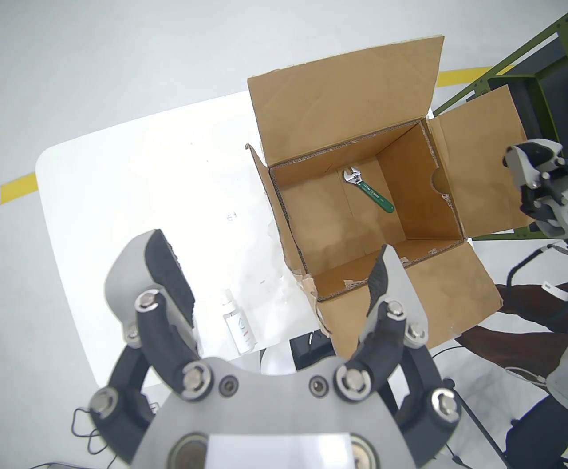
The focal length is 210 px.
[request] Please tell me the depth of point [68, 408] as seen from the camera. Measure in millimetres. Digits only.
[reply] 987
[request] Please tell me the depth of point [221, 70] as seen from the camera. Measure in millimetres. Digits only.
[reply] 1144
[request] Please tell me the depth of point [246, 325] as seen from the camera. Measure in millimetres. Digits only.
[reply] 476
[request] Please tell me the depth of point [172, 76] as seen from the camera. Measure in millimetres. Digits only.
[reply] 1124
[request] Please tell me the depth of point [439, 30] as seen from the camera. Measure in millimetres. Digits only.
[reply] 1250
[request] Please tell me the depth of point [162, 212] as seen from the camera. Measure in millimetres. Digits only.
[reply] 478
[request] Can you tell how far point [193, 45] is from the camera? Measure in millimetres. Digits only.
[reply] 1131
[request] Taking depth into account, what's the distance between point [172, 76] and point [193, 45]? Measure in millimetres. Digits only.
[reply] 219
